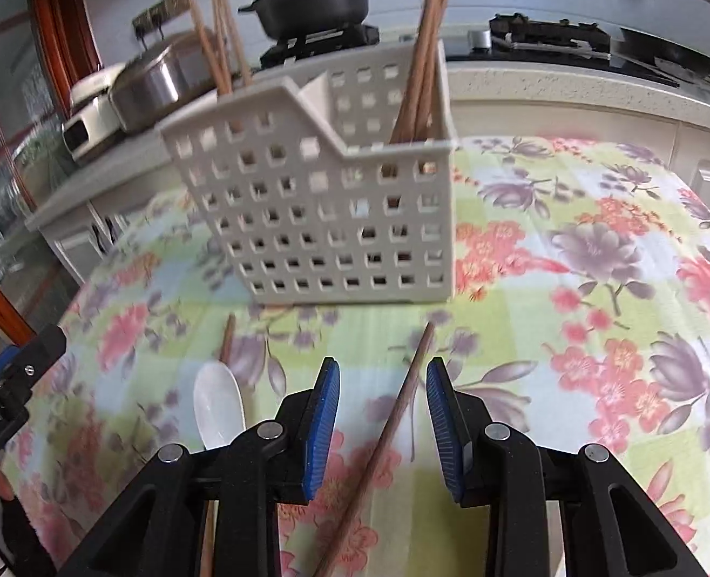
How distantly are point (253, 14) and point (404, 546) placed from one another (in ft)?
3.759

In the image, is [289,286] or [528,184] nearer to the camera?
[289,286]

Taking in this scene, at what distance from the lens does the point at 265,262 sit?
20.9cm

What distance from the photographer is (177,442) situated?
0.583ft

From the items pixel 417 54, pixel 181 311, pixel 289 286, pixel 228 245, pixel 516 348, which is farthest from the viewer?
pixel 181 311

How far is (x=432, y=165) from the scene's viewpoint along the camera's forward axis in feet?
0.461

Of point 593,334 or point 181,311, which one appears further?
point 181,311

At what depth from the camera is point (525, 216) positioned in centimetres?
25.3

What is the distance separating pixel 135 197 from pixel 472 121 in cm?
60.8

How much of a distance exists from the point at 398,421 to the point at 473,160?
0.295 m

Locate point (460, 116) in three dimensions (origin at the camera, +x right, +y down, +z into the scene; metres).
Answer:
(0.128, -0.215, 0.362)

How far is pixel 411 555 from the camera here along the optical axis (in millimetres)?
113

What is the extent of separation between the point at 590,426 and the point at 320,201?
18.3cm

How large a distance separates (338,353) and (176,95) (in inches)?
29.80

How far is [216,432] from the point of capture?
0.547 ft

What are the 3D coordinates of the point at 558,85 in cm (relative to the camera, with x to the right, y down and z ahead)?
(23.7, -24.5, 28.9)

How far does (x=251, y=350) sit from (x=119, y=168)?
510 mm

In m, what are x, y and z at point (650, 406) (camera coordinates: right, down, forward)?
(0.162, 0.067, 0.122)

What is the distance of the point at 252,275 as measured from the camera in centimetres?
21.6

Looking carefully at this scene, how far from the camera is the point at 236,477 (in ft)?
0.210

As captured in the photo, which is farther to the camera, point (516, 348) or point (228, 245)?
point (228, 245)

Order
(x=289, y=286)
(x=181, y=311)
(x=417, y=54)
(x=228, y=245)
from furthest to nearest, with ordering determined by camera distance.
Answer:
(x=181, y=311) > (x=289, y=286) > (x=228, y=245) > (x=417, y=54)

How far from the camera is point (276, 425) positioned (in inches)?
3.30
